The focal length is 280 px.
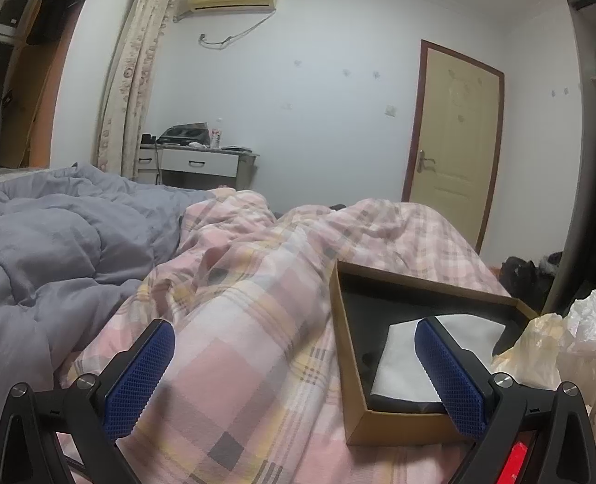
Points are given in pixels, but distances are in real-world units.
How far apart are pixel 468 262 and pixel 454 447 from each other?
1.747 feet

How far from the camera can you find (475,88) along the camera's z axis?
6.373 ft

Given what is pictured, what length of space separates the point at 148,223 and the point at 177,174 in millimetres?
1604

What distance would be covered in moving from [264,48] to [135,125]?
122.6 cm

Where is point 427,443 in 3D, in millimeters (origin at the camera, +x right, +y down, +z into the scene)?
(83, 130, 135)

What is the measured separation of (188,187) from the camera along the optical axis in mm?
1927

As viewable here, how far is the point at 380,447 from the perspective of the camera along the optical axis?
13.6 centimetres

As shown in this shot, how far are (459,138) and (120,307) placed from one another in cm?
263.0

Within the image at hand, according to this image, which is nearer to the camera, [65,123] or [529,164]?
[65,123]

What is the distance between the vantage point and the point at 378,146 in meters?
2.168

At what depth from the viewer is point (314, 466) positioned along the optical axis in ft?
0.388

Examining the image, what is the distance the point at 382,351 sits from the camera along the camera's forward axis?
0.211 m

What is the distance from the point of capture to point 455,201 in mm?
2243

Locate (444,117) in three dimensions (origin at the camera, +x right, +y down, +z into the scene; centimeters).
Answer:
(127.3, -106.8, 204.9)

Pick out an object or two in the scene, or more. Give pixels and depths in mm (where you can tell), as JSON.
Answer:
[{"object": "folded white cloth", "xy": [400, 366], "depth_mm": 177}, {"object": "shallow brown cardboard box", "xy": [357, 403], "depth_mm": 140}, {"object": "grey duvet", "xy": [13, 255]}, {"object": "desk", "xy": [197, 163], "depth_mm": 1820}, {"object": "closed door", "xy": [451, 130], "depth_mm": 2077}, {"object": "pink plaid quilt", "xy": [243, 338], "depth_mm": 143}]

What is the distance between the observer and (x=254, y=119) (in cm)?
214.2

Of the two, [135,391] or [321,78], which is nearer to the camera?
[135,391]

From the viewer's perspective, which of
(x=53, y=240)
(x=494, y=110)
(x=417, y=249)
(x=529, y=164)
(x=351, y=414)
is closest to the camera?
(x=351, y=414)
